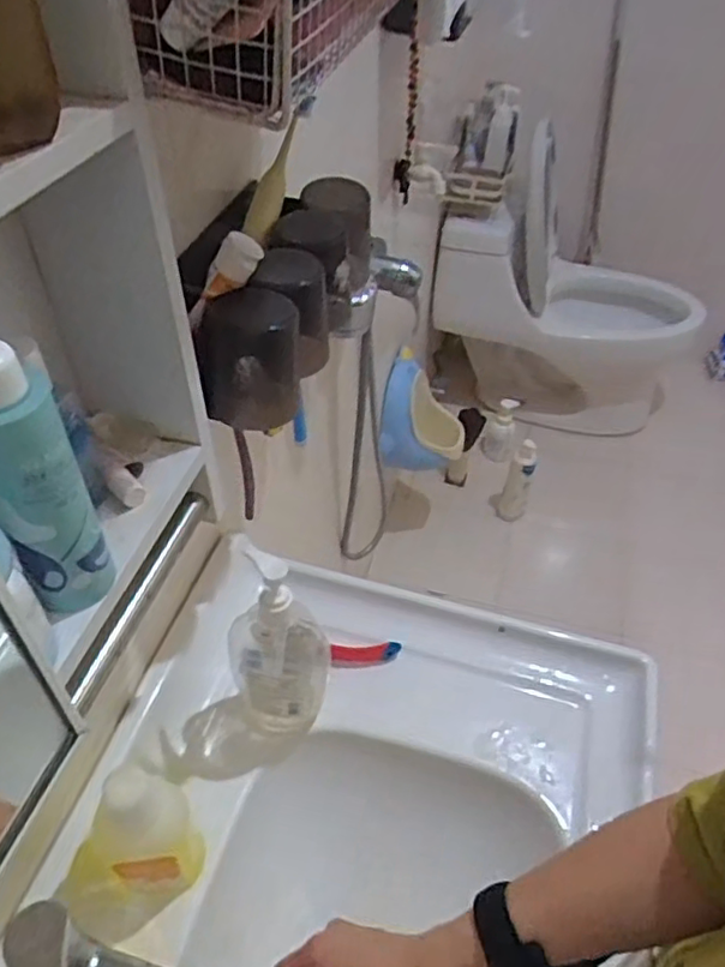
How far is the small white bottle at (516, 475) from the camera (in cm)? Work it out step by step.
Edge pixels: (528, 438), (505, 522)
Actual span ≈ 21.5 cm
Span in pixels = √((528 − 505)² + (522 − 438)²) = 87 px
Focal length ≈ 720 px
Depth = focal length × actual span ÷ span in pixels = 720 × 21.5 ÷ 87 = 177.9 cm
